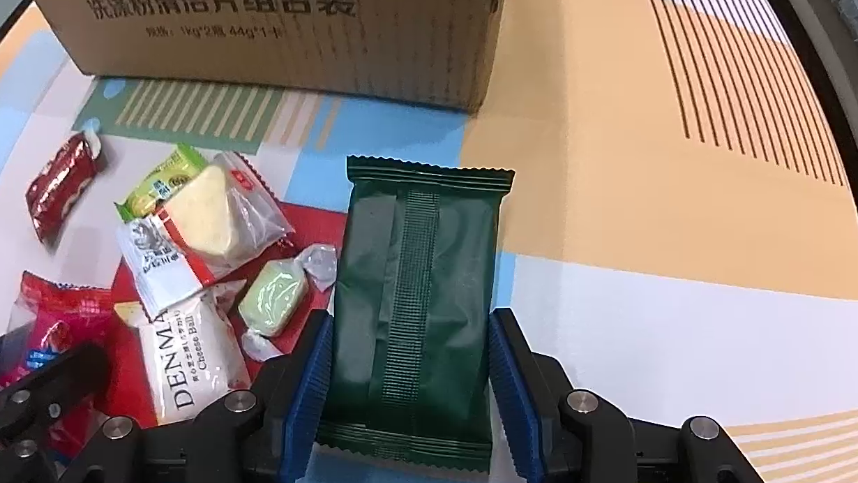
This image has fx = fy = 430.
Width-wise, the green packet at (x=409, y=376) comes in at 42 mm.
Measured from the camera, the green packet at (x=409, y=376) is 107 mm away.
